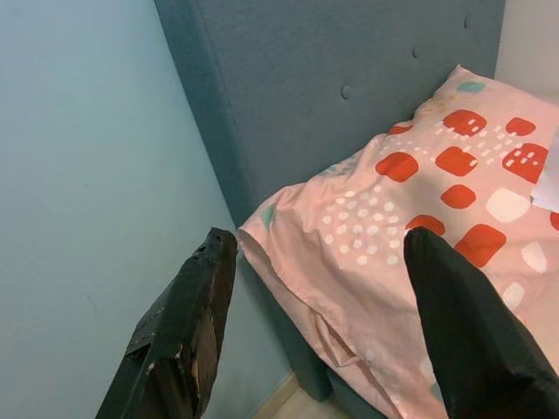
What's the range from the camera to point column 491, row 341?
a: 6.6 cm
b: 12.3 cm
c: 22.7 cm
a
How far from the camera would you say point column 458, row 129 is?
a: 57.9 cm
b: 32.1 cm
a
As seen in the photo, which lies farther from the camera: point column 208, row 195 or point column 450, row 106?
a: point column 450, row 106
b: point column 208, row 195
a
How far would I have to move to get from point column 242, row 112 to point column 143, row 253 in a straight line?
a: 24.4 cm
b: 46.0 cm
a
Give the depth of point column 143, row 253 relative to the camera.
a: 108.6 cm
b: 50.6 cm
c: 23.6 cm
b
